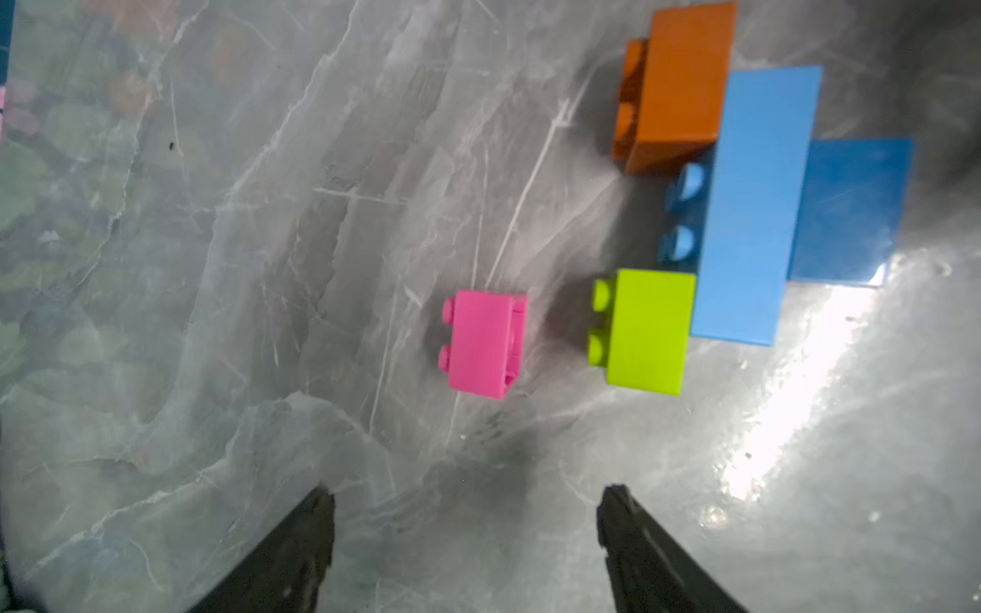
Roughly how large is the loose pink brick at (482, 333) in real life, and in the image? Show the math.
True span ≈ 3.2 cm
Opposite edges: (477, 395), (487, 292)
Span in pixels = √((487 − 477)² + (395 − 292)²) = 103 px
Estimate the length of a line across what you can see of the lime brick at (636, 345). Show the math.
True span ≈ 3.2 cm
Opposite edges: (630, 388), (647, 270)
Span in pixels = √((647 − 630)² + (388 − 270)²) = 119 px
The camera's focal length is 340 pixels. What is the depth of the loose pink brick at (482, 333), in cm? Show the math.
Depth = focal length × true span ÷ span in pixels = 340 × 3.2 ÷ 103 = 10.6 cm
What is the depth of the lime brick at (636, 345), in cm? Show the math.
Depth = focal length × true span ÷ span in pixels = 340 × 3.2 ÷ 119 = 9.1 cm
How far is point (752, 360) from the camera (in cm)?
11.4
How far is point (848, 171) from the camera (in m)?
0.083
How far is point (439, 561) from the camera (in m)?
0.156
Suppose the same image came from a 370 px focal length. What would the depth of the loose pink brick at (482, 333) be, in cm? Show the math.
Depth = focal length × true span ÷ span in pixels = 370 × 3.2 ÷ 103 = 11.5 cm
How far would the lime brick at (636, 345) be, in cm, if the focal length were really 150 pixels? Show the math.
Depth = focal length × true span ÷ span in pixels = 150 × 3.2 ÷ 119 = 4.0 cm
